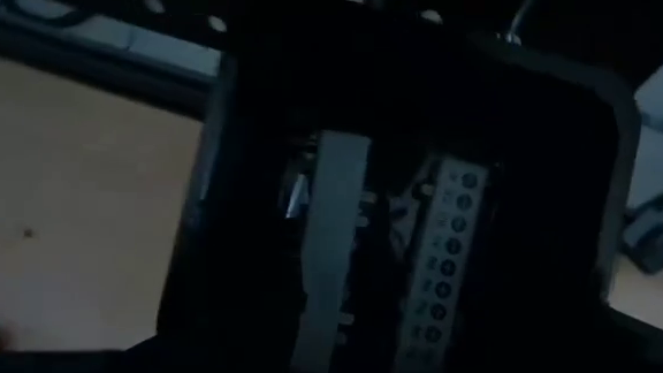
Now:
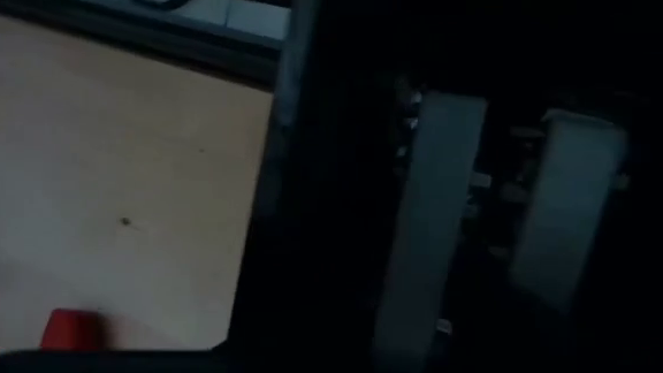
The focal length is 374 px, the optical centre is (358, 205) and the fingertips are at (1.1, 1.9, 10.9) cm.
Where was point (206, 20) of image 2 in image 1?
[105, 42]
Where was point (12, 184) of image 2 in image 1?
out of view
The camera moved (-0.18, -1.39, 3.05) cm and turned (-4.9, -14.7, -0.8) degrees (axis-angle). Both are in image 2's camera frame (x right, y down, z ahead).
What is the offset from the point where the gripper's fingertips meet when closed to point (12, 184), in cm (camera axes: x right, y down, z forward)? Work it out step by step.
Match in image 1: out of view, so can't triangulate
Estimated depth ~ 20.2 cm
Right of the camera ~ -19.0 cm
Down from the camera ~ -1.1 cm
From the fingertips = (right, down, depth) - fingertips = (-19.0, -1.1, 20.2) - (1.1, 1.9, 10.9) = (-20.1, -3.0, 9.3) cm
Between the fingers? no
